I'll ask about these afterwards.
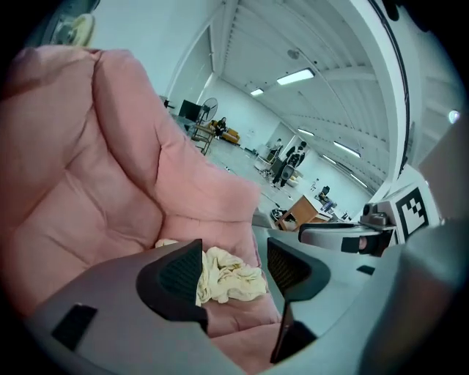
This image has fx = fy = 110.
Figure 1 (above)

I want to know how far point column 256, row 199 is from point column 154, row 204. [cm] It comes to 40 centimeters.
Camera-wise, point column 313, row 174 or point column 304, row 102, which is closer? That's point column 304, row 102.
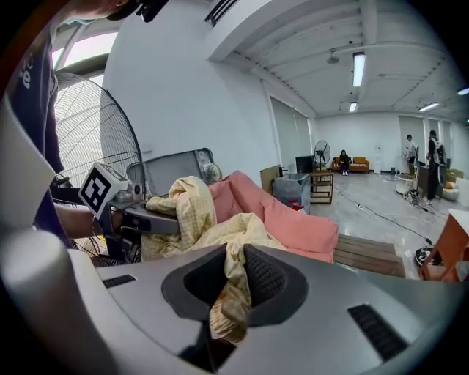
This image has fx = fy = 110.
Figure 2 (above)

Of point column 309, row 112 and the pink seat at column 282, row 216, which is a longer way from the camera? I'd go with point column 309, row 112.
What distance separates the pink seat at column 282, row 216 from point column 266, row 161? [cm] About 137 centimeters apart.
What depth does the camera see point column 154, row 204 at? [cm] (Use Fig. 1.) Around 30 centimeters.
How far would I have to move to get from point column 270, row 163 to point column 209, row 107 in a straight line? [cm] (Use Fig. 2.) approx 133 centimeters
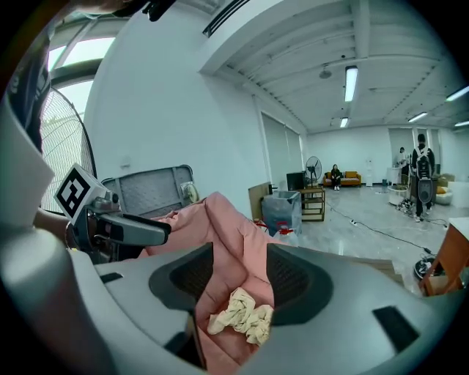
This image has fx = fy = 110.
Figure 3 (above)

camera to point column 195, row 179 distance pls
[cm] Roughly 109 centimeters from the viewpoint.
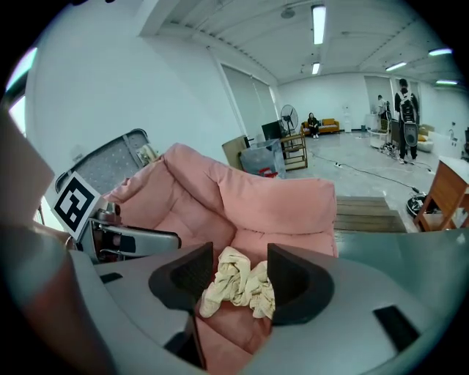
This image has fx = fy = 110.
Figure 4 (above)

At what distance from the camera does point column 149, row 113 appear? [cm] 71 centimeters.
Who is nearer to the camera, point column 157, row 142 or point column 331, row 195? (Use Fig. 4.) Point column 331, row 195, by the look of it.
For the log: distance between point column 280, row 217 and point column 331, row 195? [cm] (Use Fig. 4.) Around 18 centimeters.
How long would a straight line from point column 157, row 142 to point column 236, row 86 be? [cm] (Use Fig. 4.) Close to 226 centimeters.
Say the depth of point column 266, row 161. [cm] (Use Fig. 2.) 182 centimeters or so.
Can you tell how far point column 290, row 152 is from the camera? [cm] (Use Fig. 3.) 352 centimeters or so.
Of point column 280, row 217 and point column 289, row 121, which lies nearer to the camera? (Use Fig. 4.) Point column 280, row 217 is in front.
